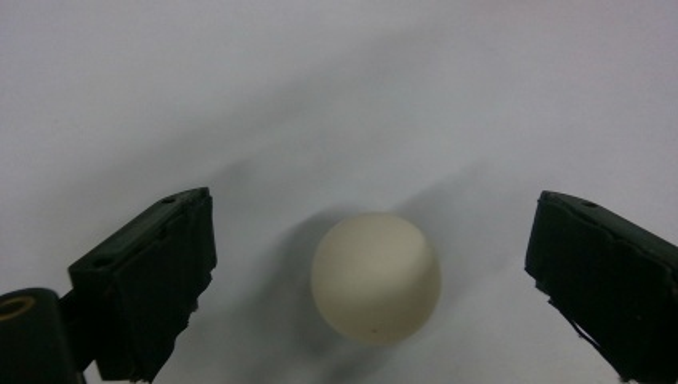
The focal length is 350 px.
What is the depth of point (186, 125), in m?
0.137
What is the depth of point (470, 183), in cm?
13.9
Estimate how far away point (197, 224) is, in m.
0.087
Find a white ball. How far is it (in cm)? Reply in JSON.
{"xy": [374, 271], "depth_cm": 9.2}
